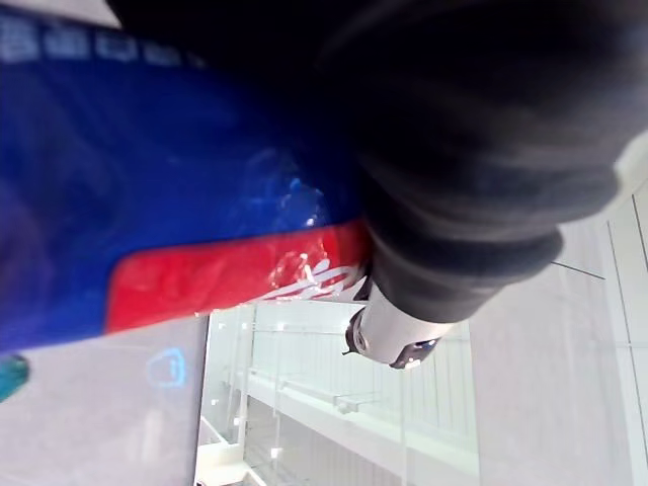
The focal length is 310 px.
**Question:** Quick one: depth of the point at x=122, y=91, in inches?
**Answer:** roughly 1.9 in

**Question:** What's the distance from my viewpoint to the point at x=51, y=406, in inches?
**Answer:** roughly 10.7 in

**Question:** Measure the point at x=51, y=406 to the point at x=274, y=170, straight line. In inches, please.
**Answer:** roughly 14.0 in

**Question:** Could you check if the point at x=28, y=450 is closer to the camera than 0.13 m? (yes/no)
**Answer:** no

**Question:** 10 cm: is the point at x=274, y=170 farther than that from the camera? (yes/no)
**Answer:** no

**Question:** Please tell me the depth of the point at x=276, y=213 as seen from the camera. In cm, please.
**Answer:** roughly 6.6 cm

